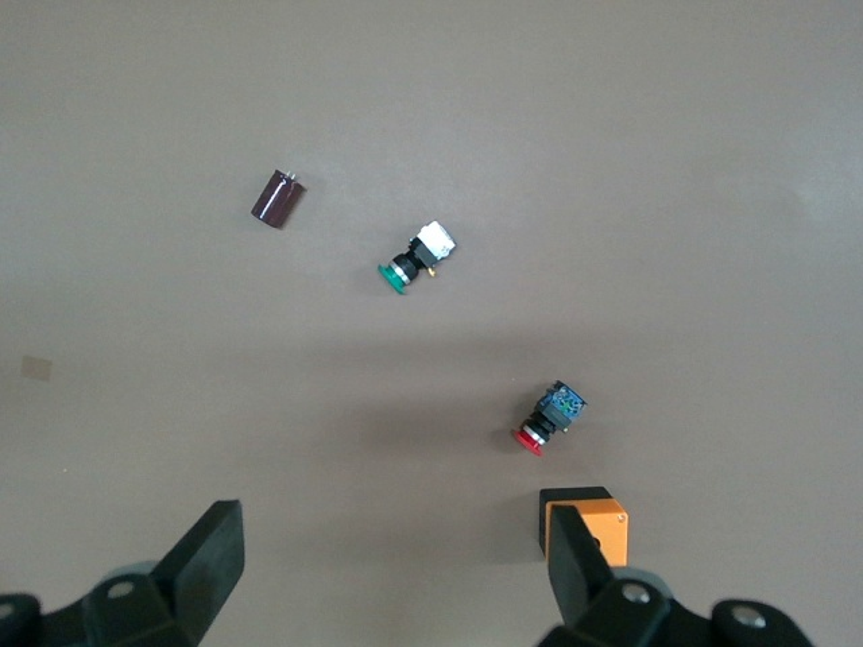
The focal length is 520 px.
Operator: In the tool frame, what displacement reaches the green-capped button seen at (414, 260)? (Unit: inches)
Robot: left by 0.2 inches / up by 3.2 inches / forward by 14.8 inches
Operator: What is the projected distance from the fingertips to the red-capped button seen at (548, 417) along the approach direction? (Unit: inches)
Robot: 14.9 inches
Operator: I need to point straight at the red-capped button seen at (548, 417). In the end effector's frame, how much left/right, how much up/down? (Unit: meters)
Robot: right by 0.134 meters / down by 0.081 meters
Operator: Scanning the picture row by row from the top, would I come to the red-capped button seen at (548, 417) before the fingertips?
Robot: yes
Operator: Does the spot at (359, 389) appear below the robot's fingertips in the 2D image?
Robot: no
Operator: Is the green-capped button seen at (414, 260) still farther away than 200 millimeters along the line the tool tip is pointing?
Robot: yes
